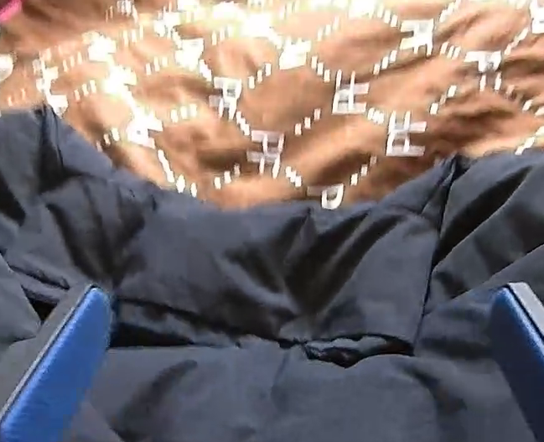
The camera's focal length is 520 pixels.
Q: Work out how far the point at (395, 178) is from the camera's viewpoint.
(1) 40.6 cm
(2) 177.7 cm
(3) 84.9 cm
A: 1
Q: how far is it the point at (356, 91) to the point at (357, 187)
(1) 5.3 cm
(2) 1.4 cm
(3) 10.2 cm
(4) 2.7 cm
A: 3
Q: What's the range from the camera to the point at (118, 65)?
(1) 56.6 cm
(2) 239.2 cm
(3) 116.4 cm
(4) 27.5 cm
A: 1
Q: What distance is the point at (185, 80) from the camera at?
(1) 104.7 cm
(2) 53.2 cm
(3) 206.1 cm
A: 2
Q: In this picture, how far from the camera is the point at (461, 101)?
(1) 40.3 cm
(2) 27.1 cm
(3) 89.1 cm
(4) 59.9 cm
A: 1
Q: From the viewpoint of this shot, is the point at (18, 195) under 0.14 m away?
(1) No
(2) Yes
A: 1
